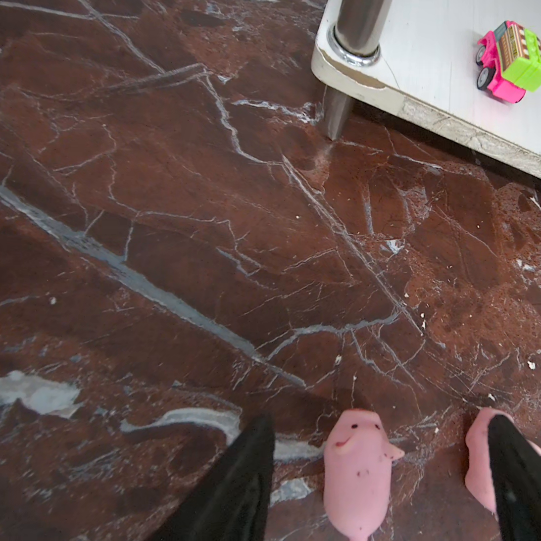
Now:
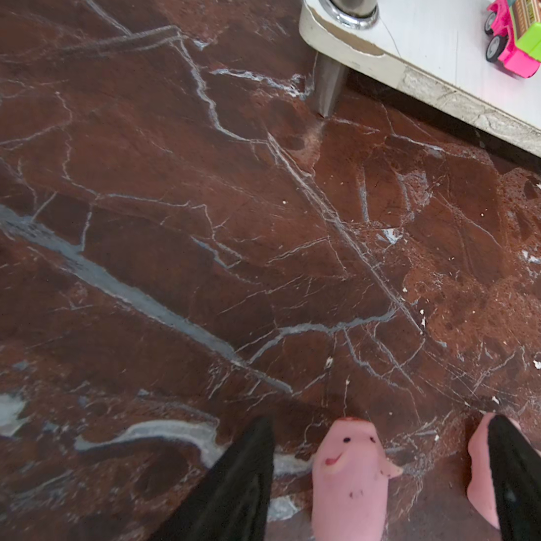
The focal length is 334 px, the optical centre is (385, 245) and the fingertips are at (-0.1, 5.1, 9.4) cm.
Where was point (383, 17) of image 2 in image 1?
[384, 54]
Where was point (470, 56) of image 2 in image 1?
[462, 86]
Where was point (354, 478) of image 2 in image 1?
[361, 459]
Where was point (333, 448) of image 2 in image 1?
[342, 433]
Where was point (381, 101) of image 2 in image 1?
[384, 124]
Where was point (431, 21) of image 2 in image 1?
[427, 55]
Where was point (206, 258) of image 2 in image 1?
[230, 267]
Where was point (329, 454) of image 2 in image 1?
[339, 438]
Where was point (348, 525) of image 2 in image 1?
[356, 502]
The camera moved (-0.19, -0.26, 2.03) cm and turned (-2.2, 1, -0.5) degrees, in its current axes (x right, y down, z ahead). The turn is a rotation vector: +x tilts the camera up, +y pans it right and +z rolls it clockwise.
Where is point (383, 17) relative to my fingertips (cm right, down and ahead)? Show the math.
Match in image 1: (384, 54)
Lens distortion: small
Without the rotation = (384, 54) rotated by (2.2, -1, 0.5) degrees = (380, 37)
Shift in y = 37 - 17 = 20 px
Pixels from centre = 37 - 245 = -208 px
Depth = (focal length × move down - pixels from centre × move ahead) / shift = (334 × (-0.26) - (-208) × 2.03) / 20 = (-86.84 - (-422.24)) / 20 = 335.4 / 20 = 16.8 cm
Right of the camera ≈ -0.1 cm
Down from the camera ≈ -10.8 cm
From the fingertips = (right, down, depth) - fingertips = (-0.1, -10.8, 16.8) - (-0.1, 5.1, 9.4) = (0.0, -15.9, 7.4) cm
Between the fingers? no
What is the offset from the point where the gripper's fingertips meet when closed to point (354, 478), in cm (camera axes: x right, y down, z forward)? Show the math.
Match in image 1: (361, 459)
Lens distortion: small
Without the rotation = (361, 459) rotated by (2.2, -1, 0.5) degrees = (354, 441)
Shift in y = 441 - 478 = -37 px
Pixels from centre = 441 - 245 = 196 px
Depth = (focal length × move down - pixels from centre × move ahead) / shift = (334 × (-0.26) - 196 × 2.03) / (-37) = (-86.84 - 397.88) / (-37) = -484.72 / (-37) = 13.1 cm
Right of the camera ≈ -1.2 cm
Down from the camera ≈ 8.6 cm
From the fingertips = (right, down, depth) - fingertips = (-1.2, 8.6, 13.1) - (-0.1, 5.1, 9.4) = (-1.1, 3.5, 3.7) cm
Between the fingers? no
